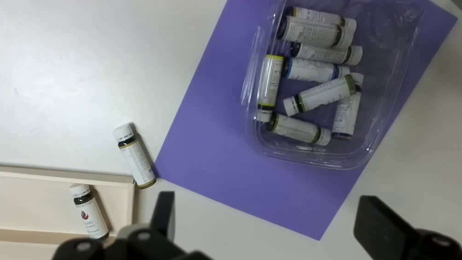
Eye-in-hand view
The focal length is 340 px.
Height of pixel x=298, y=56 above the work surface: 3cm
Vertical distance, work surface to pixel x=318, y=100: 4cm
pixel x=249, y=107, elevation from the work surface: 0cm
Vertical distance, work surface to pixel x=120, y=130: 2cm
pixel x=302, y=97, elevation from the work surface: 3cm
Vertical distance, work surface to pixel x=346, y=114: 3cm
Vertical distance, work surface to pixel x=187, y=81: 0cm
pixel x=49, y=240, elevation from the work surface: 2cm
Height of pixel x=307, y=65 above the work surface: 3cm
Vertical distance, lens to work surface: 41cm
